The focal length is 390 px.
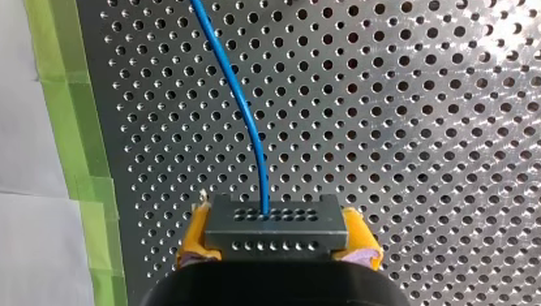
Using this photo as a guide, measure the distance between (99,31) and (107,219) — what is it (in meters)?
0.18

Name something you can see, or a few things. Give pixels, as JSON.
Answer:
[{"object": "connector", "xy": [277, 222]}]

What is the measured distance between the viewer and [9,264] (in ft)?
1.49

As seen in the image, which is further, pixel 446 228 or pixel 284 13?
pixel 446 228

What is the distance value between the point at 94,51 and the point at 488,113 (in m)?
0.34

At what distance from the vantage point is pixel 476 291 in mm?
369

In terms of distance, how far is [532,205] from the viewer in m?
0.34

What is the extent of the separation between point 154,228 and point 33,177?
0.14 meters

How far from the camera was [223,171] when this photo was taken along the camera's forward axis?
370 millimetres

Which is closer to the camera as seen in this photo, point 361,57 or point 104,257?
point 361,57

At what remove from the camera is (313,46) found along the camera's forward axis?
32.5 cm

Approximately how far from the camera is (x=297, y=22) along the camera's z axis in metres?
0.32

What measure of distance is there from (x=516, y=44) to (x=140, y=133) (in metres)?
0.33

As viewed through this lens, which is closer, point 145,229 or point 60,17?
point 60,17

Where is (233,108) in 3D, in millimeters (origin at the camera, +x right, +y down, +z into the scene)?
(-32, -39, 350)

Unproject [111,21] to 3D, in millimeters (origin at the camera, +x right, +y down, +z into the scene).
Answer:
(-137, -114, 343)

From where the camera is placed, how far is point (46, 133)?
386mm

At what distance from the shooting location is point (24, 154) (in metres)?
0.40
